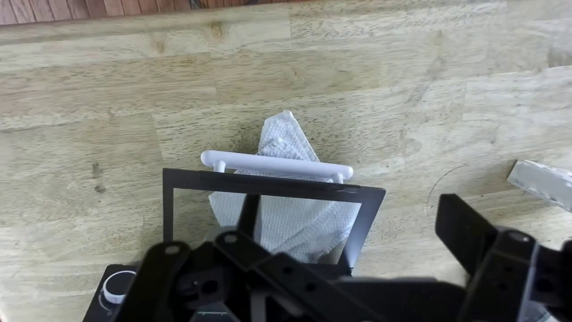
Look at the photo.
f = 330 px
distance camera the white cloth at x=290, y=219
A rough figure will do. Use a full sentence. In camera coordinates, the white cloth at x=290, y=219 has a depth of 463 mm.
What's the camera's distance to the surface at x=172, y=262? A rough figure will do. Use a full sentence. In camera coordinates, the surface at x=172, y=262 has a depth of 100 mm.
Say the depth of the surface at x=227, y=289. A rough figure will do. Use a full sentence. From the lens, the surface at x=227, y=289 is about 117 mm away.
